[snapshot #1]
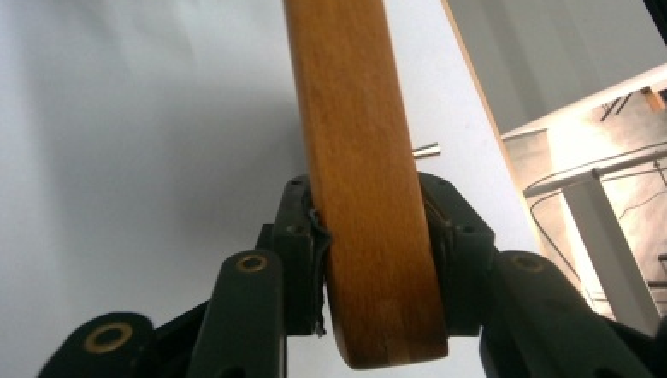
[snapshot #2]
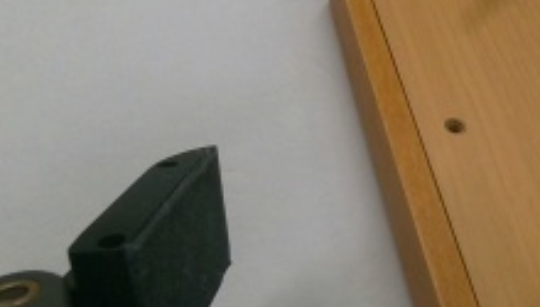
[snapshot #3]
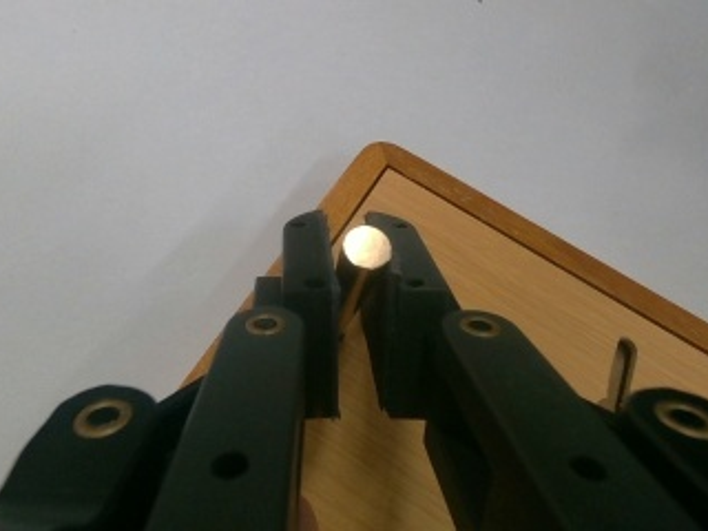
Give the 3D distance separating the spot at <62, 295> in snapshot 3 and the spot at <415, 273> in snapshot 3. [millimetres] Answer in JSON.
{"estimate_mm": 93}
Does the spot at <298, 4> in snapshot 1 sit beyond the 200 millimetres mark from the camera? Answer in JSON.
{"estimate": false}
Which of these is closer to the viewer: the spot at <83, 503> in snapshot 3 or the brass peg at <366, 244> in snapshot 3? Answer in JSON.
{"estimate": "spot at <83, 503> in snapshot 3"}
